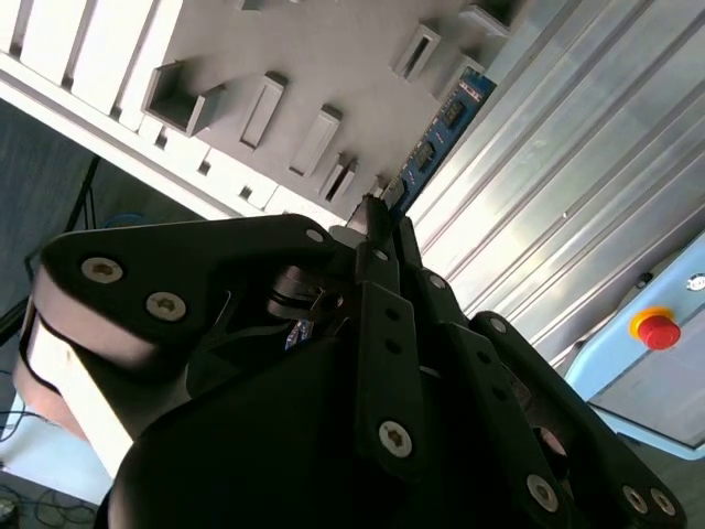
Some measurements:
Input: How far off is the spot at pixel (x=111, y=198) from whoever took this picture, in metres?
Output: It's roughly 1.279 metres from the lens.
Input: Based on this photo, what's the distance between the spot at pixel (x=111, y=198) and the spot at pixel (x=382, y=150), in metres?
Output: I get 1.188 metres.
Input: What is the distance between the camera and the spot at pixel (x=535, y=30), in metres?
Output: Somewhere near 0.303 metres.
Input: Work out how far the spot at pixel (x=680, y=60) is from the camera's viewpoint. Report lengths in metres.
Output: I'd say 0.308 metres.
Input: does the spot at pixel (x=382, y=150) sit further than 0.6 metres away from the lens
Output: No.
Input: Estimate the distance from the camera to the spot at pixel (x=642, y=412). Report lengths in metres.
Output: It's about 0.446 metres away.
